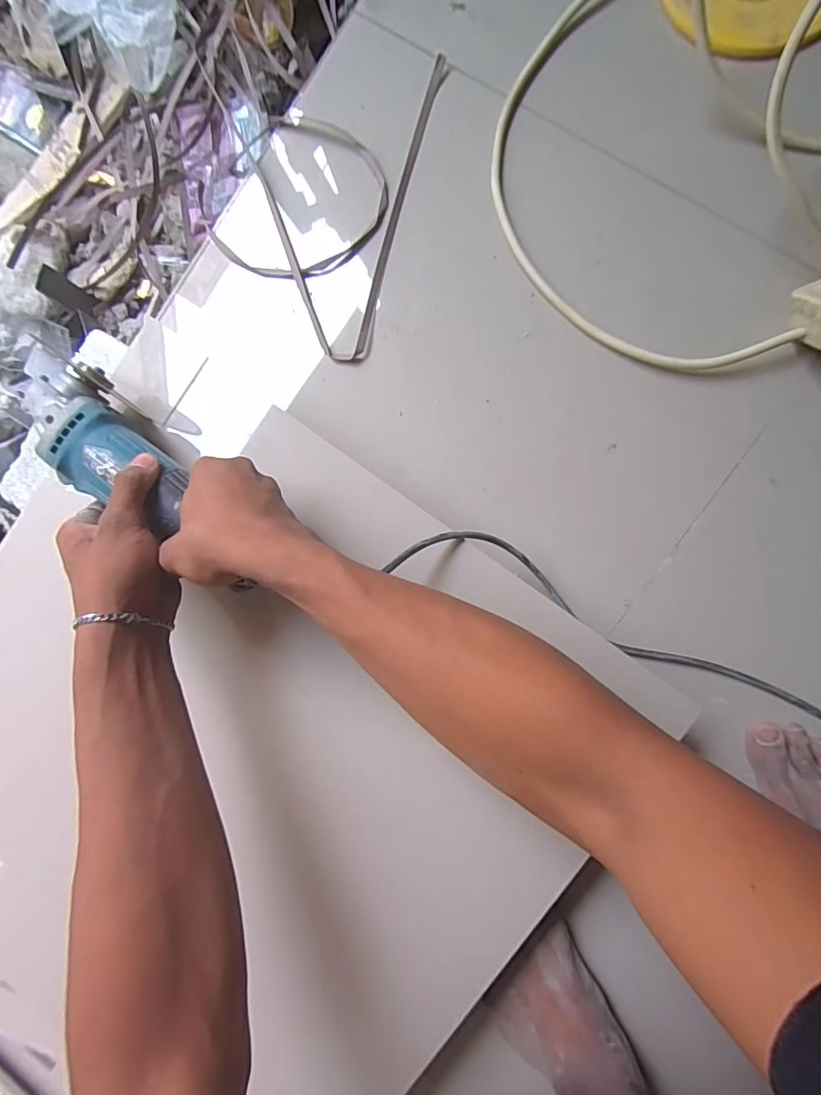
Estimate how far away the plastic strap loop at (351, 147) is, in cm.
50.9
